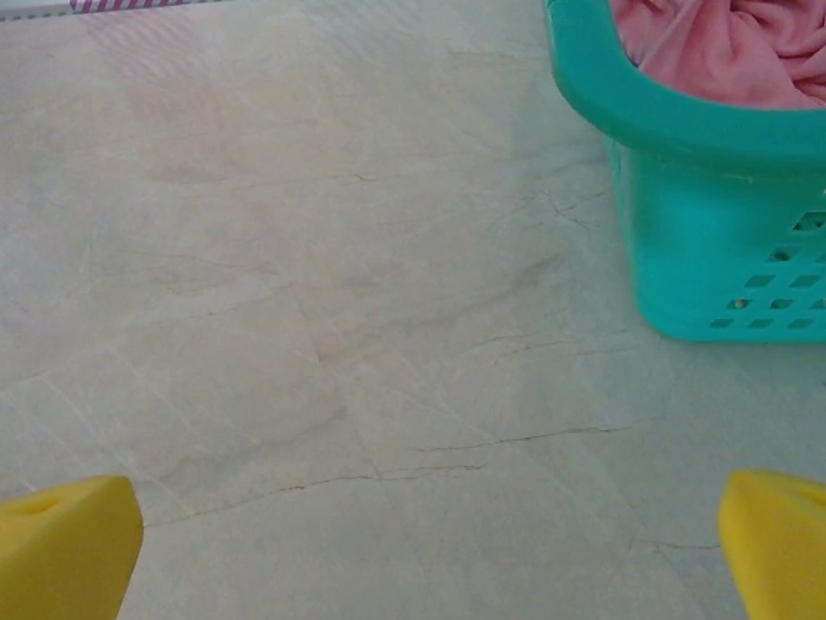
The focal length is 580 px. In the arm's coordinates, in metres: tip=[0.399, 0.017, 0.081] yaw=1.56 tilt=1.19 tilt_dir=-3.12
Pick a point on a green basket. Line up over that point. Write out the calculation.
Green basket: at (760, 215)
Going straight down, the gripper lands at: (451, 611)
Gap right in the image ≈ 0.074 m
Gap up in the image ≈ 0.060 m
Image right, in the arm's axes = (cos(yaw), sin(yaw)) = (cos(1.56), sin(1.56)) = (0.011, 1.000)
Image up, in the arm's axes = (-sin(yaw), cos(yaw)) = (-1.000, 0.011)
Move = gap right × image right + gap up × image up = 0.074 × (0.011, 1.000) + 0.060 × (-1.000, 0.011) = (-0.059, 0.075) m
Target = tip + move = (0.399, 0.017) + (-0.059, 0.075) = (0.340, 0.092) m
Length of the move = √((-0.059)² + 0.075²) = 0.095 m
Lined up before moving (within 0.02 m)? 0.095 ≥ 0.02, so no
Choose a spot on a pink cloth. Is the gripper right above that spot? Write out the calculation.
Pink cloth: at (757, 17)
Going straight down, the gripper lands at: (451, 611)
Gap right in the image ≈ 0.149 m
Gap up in the image ≈ 0.228 m
Image right, in the arm's axes = (cos(yaw), sin(yaw)) = (cos(1.56), sin(1.56)) = (0.011, 1.000)
Image up, in the arm's axes = (-sin(yaw), cos(yaw)) = (-1.000, 0.011)
Move = gap right × image right + gap up × image up = 0.149 × (0.011, 1.000) + 0.228 × (-1.000, 0.011) = (-0.226, 0.152) m
Target = tip + move = (0.399, 0.017) + (-0.226, 0.152) = (0.173, 0.169) m
Length of the move = √((-0.226)² + 0.152²) = 0.272 m
Lined up (within 0.02 m)? 0.272 ≥ 0.02, so no
